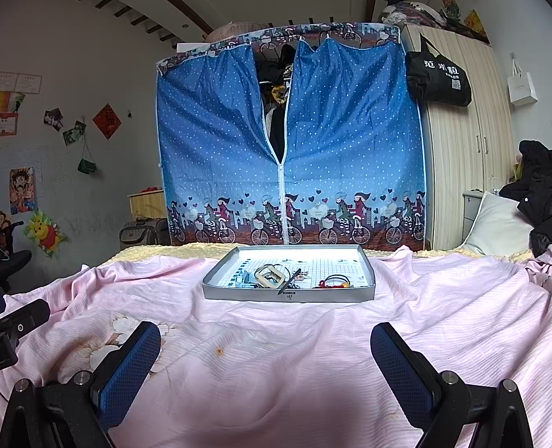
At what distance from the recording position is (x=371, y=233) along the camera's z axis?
48.56 inches

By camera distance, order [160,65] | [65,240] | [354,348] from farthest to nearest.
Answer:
[65,240], [160,65], [354,348]

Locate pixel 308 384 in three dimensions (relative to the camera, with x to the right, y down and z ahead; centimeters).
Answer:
(3.7, 17.2, 22.9)

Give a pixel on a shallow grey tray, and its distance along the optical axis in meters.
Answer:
(289,294), 0.451 meters

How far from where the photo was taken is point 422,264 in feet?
1.784

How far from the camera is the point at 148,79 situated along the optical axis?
106.32 inches

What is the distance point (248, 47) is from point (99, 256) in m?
2.243

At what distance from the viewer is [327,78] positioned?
3.781 ft

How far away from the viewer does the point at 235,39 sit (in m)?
1.229

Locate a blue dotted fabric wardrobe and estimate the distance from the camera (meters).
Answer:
(289, 151), 1.284 meters

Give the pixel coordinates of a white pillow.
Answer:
(498, 229)

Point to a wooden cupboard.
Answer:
(469, 151)

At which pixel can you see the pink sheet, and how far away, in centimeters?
(289, 355), 27.3 centimeters

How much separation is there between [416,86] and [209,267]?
1.272 meters

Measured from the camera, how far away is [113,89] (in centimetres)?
215.5

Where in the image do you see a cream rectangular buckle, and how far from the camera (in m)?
(270, 274), 0.483 m

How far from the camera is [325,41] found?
3.712ft

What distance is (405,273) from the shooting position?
47.5cm

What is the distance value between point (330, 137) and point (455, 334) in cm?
112.7

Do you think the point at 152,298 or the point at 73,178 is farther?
the point at 73,178

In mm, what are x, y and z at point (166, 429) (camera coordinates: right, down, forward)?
(-102, 191, 160)

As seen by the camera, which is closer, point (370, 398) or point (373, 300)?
point (370, 398)

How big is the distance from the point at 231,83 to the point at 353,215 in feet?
3.253
